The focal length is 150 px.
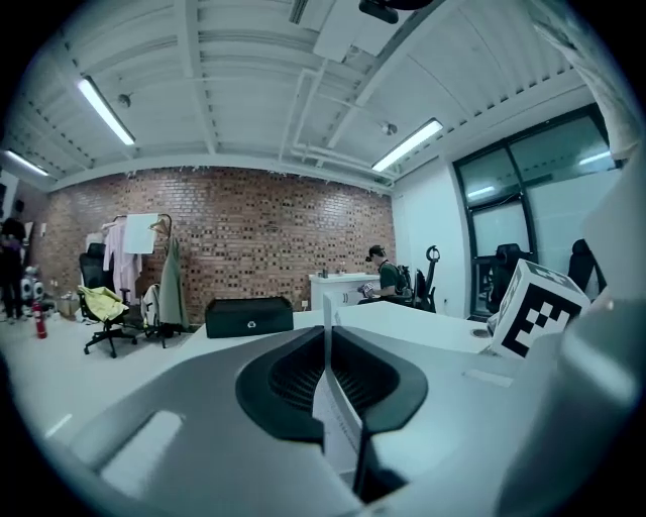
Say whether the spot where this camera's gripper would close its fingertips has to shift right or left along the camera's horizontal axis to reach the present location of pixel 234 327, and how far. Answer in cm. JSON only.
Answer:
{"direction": "left", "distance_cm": 24.1}

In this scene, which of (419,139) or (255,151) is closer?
(419,139)

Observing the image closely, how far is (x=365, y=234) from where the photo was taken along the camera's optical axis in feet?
8.703

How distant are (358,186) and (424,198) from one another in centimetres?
118.8

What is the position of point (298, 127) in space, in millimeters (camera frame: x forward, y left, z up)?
(1519, 328, 1545)

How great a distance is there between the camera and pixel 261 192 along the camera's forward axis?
203.6 cm

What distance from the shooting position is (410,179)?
2.472 meters

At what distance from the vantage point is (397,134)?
1770 mm

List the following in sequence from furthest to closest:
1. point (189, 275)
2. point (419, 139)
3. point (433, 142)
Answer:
point (433, 142) > point (189, 275) > point (419, 139)

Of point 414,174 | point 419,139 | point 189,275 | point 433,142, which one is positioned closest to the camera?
point 419,139

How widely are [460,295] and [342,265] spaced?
183.6 cm

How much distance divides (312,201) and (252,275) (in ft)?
4.648

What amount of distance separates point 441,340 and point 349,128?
2458 millimetres

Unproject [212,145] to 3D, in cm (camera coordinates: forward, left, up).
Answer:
(162.6, 164.1, 158.5)

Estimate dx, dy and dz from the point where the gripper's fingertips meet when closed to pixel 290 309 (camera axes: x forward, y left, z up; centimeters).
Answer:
(30.8, 10.9, -10.5)

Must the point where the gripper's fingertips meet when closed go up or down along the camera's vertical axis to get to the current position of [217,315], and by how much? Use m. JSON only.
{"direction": "down", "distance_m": 0.099}

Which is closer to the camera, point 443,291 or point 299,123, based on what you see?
point 299,123

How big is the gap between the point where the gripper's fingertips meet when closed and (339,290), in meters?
1.815

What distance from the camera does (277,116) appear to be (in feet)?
4.941

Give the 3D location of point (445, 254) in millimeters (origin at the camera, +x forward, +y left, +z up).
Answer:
(1939, -1808, -7)

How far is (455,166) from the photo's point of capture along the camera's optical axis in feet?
6.059

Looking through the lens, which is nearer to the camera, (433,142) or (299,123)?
(299,123)

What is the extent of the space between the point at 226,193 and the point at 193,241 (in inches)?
31.82

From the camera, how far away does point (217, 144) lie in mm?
1761

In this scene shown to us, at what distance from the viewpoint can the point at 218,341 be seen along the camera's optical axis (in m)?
0.294

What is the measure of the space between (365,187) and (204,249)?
2841 millimetres

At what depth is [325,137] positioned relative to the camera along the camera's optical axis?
6.404 feet
